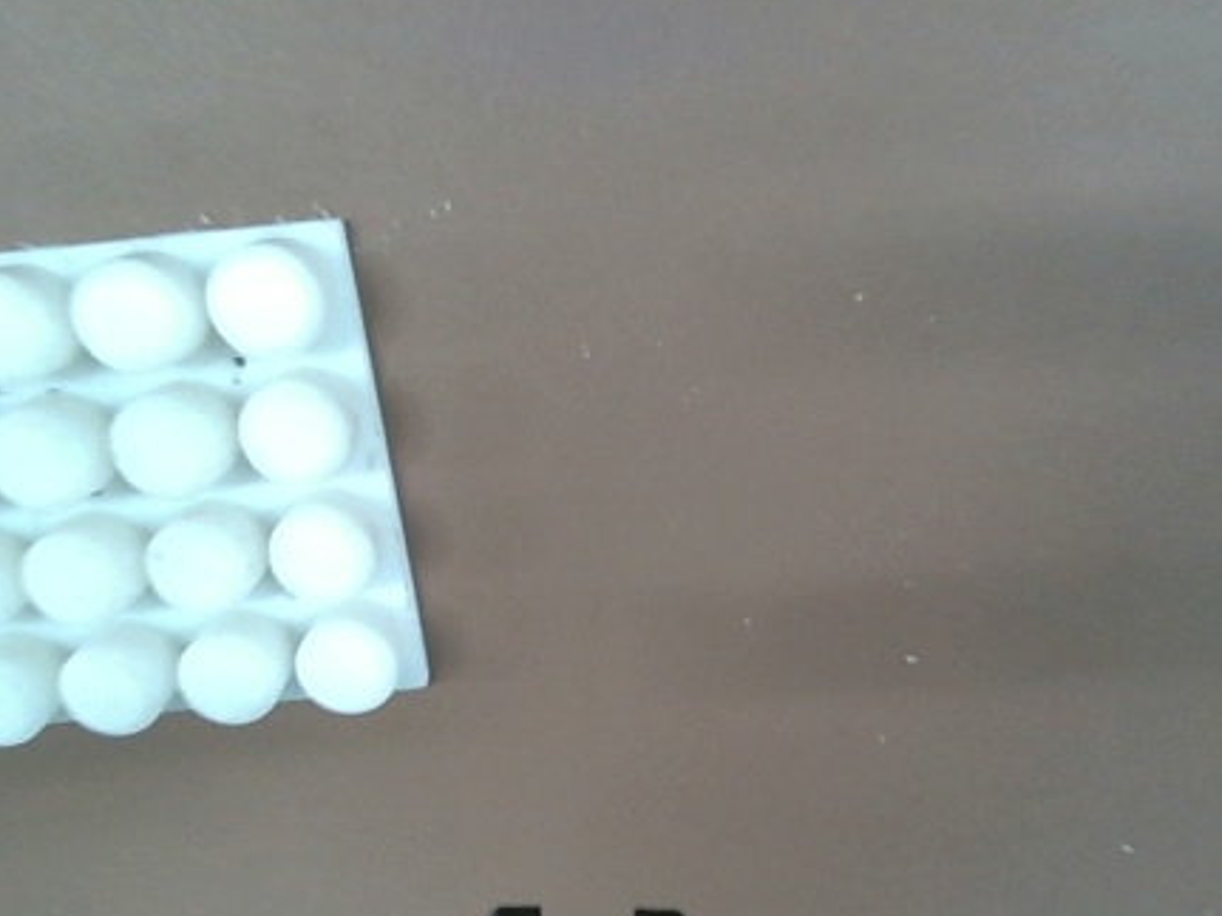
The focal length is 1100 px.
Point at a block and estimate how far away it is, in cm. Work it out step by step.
Position in the image: (126, 438)
Edge pixels: (85, 246), (135, 734)
Size in the image = sqrt((135 - 85)**2 + (734 - 246)**2) = 491 px
Physical size ~ 12.7 cm
Depth = focal length * physical size / size in the image = 1100 * 12.7 / 491 = 28.5 cm
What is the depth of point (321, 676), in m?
0.294
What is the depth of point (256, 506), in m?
0.288
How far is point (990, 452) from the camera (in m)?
0.295
